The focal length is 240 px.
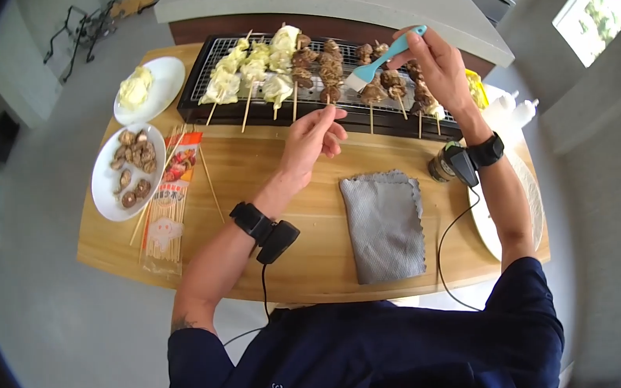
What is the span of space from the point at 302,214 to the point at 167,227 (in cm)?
24.0

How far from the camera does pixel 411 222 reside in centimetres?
41.4

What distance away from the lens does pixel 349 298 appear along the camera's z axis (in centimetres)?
37.6

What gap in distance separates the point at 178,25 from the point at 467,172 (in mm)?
841

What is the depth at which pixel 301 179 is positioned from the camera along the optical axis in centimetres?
35.3

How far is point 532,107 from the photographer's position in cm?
36.8

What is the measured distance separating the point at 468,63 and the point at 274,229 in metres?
0.82

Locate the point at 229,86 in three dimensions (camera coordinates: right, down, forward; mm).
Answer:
(-153, -194, 397)

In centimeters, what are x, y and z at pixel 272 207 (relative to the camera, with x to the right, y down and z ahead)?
(-5.4, 1.9, 34.2)

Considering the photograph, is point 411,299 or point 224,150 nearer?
point 224,150

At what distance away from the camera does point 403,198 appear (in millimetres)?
428

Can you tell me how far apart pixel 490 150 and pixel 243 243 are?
1.213 feet

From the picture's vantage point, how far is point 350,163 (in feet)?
1.46

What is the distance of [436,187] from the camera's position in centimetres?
44.3

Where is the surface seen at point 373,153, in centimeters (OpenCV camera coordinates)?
(12.3, -7.9, 45.8)

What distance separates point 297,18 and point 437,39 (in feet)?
1.51

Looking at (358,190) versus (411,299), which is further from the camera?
(411,299)

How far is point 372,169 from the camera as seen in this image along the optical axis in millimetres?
446

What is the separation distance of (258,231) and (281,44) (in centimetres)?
34.5

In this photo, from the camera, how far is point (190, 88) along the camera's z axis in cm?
40.2
